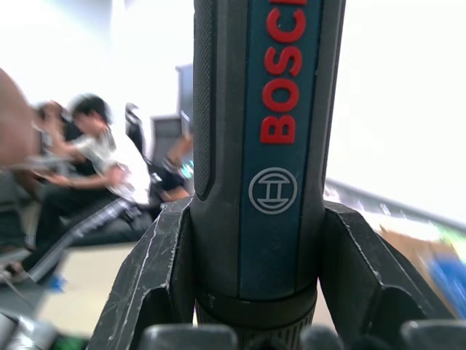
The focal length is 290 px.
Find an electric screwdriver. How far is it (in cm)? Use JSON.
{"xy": [266, 55], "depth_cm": 5.8}
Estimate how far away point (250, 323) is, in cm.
7.7
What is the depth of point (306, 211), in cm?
7.1
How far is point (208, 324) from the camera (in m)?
0.080
